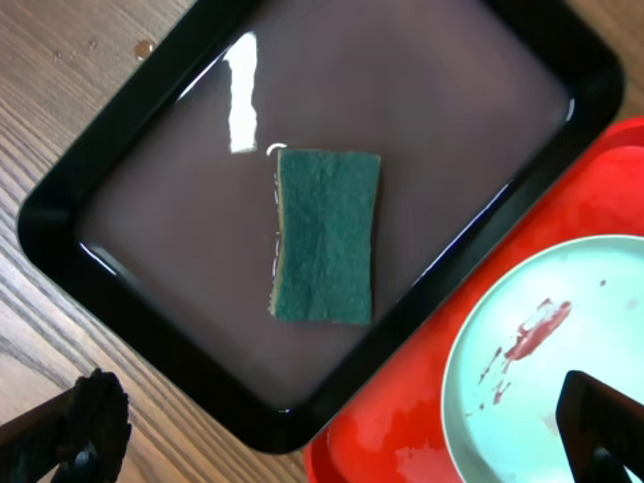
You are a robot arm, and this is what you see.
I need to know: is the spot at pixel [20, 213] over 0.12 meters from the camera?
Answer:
yes
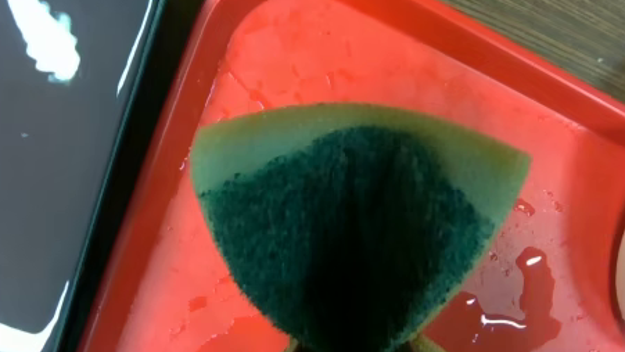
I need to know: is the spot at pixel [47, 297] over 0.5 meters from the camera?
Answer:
no
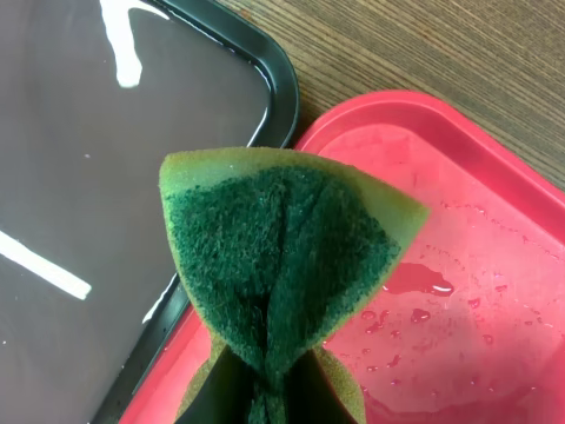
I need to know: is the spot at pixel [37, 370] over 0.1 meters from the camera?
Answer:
yes
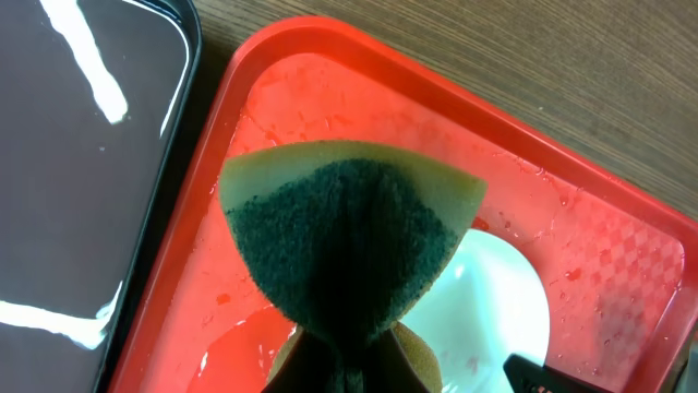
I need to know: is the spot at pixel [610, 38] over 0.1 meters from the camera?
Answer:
yes
